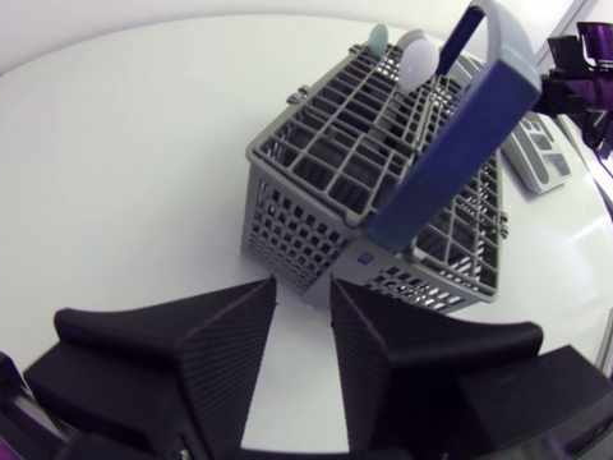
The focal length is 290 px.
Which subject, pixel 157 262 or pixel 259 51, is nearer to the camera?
pixel 157 262

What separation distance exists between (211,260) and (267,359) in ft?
0.290

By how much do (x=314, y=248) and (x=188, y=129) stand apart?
20.7 centimetres

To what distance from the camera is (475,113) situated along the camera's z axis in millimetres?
74

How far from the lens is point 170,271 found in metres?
0.207

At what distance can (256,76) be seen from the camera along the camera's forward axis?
0.340 metres

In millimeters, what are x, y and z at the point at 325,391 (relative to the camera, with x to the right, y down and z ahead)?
(13, 123, 195)

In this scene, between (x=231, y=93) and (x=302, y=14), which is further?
(x=302, y=14)

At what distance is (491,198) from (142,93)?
1.218 feet

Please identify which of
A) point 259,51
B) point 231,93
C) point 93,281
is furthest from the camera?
point 259,51

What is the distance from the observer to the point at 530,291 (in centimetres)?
29.4

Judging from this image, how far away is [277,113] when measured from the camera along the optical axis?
31.5 centimetres

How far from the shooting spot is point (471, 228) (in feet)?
0.521

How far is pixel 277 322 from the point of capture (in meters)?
0.212

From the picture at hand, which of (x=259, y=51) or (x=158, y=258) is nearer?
(x=158, y=258)

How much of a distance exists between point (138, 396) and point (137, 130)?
296 mm

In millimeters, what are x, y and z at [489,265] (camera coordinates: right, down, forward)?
(109, 23, 148)

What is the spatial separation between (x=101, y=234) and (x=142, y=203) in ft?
0.153

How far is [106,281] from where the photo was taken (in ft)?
0.613

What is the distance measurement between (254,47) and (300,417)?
1.518 feet

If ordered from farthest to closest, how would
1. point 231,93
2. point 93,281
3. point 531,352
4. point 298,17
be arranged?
point 298,17 → point 231,93 → point 93,281 → point 531,352

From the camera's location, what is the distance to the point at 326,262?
0.534 ft

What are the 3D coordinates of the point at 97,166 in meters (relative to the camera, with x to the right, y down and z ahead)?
(-0.206, -0.057, 0.226)
